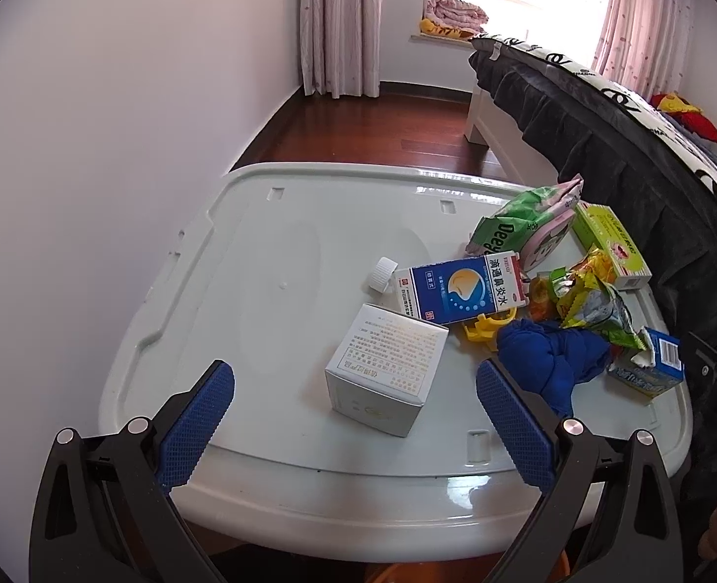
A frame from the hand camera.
Relative to the camera, point <205, 285> sits at a depth of 0.29 metres.
Measured from the camera, the closer of point <544, 426> and point <319, 137> is point <544, 426>.
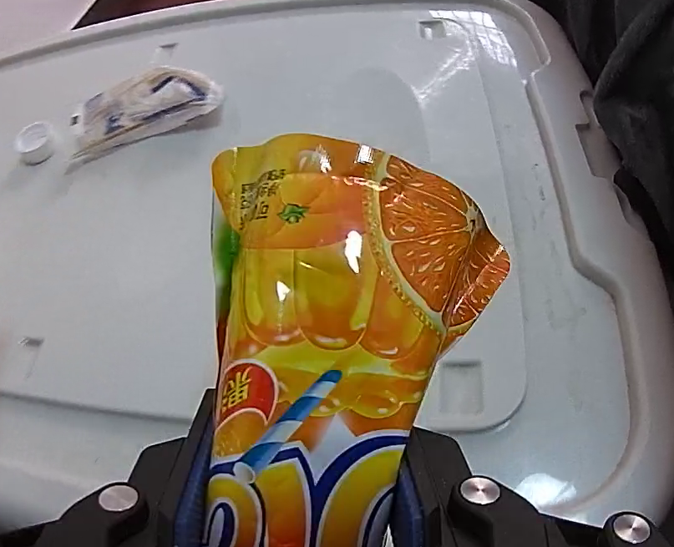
Relative to the camera, point <265, 301> sits at a depth of 0.09 metres.
Measured from the camera, the closer of point <577, 346> and point <58, 125> is point <577, 346>.
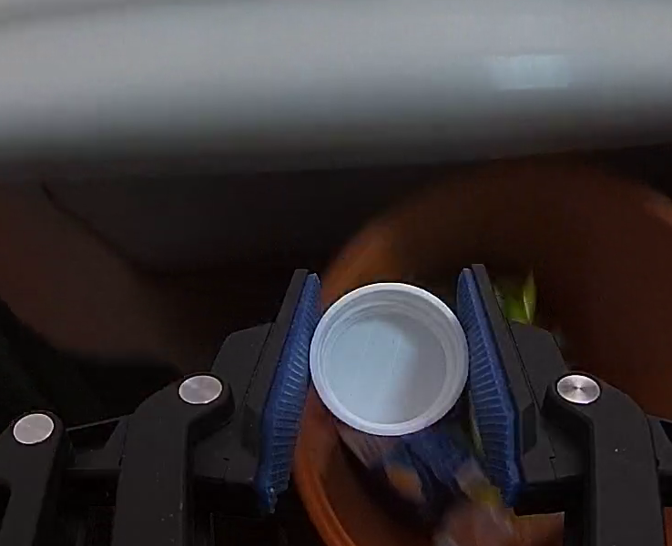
Relative to the camera, point <341, 163> sits at a depth of 0.19 metres.
Measured from the camera, the closer of point <168, 2> and point <178, 497> is point <178, 497>.
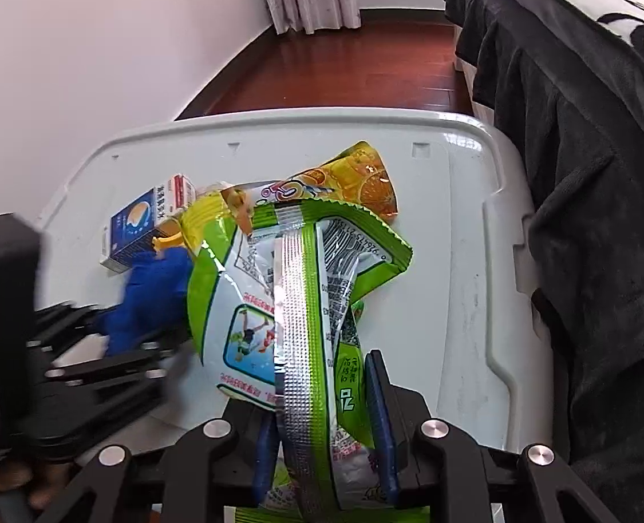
Relative to the camera, point <155, 0> sits at a depth of 0.83 metres.
Measured from the camera, the closer of point <466, 312> and point <262, 347> is point <262, 347>.
